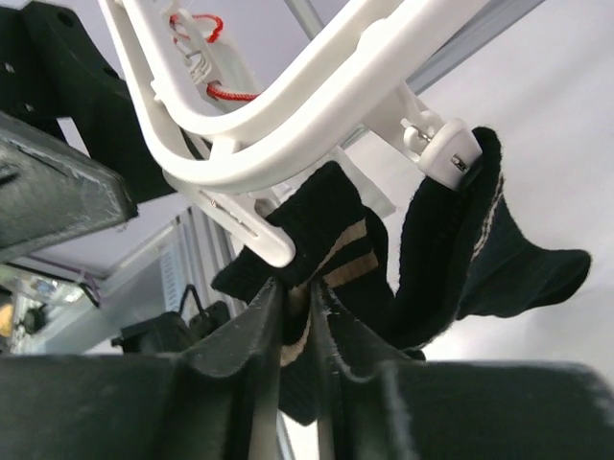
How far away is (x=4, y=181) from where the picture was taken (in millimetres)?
114

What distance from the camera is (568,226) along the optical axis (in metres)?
0.36

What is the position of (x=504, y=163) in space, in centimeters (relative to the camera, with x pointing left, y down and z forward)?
(-21.8, -7.7, 41.2)

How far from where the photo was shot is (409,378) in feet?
0.11

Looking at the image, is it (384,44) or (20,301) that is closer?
(384,44)

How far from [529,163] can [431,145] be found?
1.190 ft

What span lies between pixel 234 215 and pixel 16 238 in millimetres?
68

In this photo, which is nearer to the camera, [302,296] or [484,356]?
[302,296]

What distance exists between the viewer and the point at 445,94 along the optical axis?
0.49 meters

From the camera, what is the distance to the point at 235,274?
0.14 m

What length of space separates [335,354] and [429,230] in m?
0.07

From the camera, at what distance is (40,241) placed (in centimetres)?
11.5

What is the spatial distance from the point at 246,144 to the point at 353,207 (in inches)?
2.27

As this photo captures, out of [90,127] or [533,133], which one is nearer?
[90,127]

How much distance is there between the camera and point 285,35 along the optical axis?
1.615 feet

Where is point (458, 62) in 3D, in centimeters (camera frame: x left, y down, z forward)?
(-20.4, -23.0, 50.2)

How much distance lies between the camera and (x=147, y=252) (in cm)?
69.0
